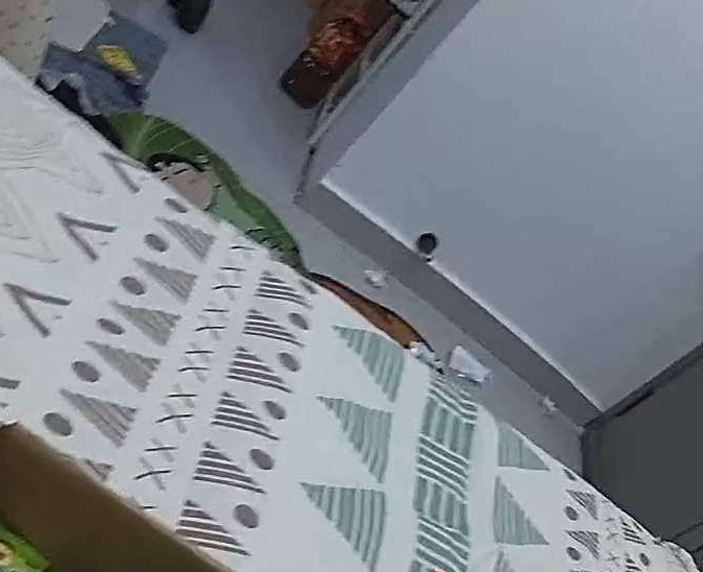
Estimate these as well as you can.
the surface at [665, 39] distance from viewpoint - 53 inches.
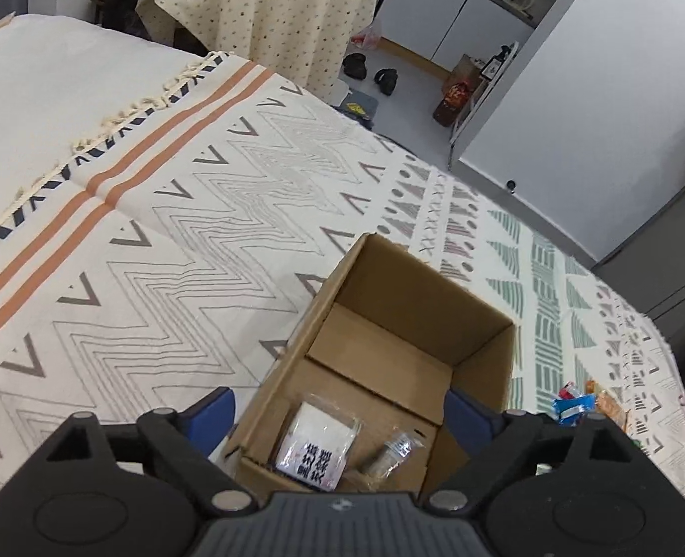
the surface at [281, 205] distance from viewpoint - 16 inches.
